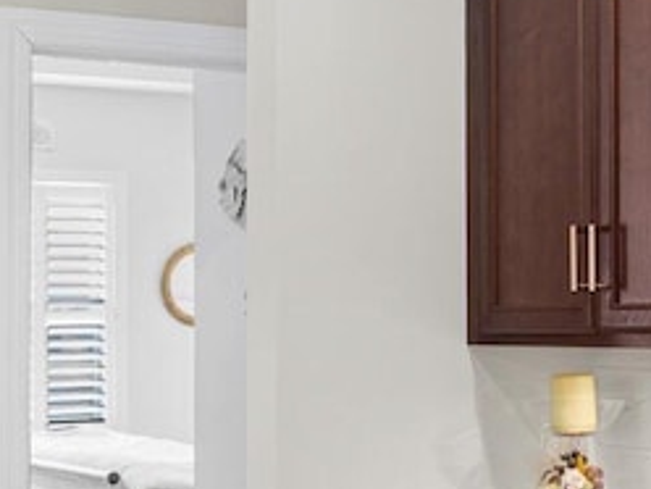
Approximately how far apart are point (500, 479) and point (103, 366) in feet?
23.2

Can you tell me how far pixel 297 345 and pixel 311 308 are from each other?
0.07 m

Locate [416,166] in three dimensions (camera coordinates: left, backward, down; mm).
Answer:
(-170, -3236, -145)

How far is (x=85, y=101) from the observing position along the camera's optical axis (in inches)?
404

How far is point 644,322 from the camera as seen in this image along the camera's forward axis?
2.83m

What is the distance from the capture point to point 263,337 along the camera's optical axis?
10.3 ft

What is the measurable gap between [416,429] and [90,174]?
23.5 ft

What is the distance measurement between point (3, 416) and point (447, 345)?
52.8 inches

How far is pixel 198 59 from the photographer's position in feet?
14.4

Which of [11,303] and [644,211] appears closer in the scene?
[644,211]

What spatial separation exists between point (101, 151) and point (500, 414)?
7190 millimetres

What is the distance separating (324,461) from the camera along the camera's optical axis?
311 centimetres

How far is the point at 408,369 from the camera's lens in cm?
320

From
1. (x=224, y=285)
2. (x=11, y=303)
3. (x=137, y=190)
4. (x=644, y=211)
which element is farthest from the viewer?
(x=137, y=190)

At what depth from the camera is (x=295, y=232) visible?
10.2 ft

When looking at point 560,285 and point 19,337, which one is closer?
point 560,285

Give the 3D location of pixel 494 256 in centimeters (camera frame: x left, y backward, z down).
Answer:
(-31, -320, 2)

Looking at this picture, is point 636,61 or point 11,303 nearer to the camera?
point 636,61

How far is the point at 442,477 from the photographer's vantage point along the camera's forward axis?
3.22m

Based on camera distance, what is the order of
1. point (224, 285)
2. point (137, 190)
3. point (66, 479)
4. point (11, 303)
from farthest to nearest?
point (137, 190) > point (66, 479) > point (224, 285) > point (11, 303)

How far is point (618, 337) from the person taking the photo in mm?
2890

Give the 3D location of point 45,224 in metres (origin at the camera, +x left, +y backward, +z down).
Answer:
(1.61, -10.08, -0.11)

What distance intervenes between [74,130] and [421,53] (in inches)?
281
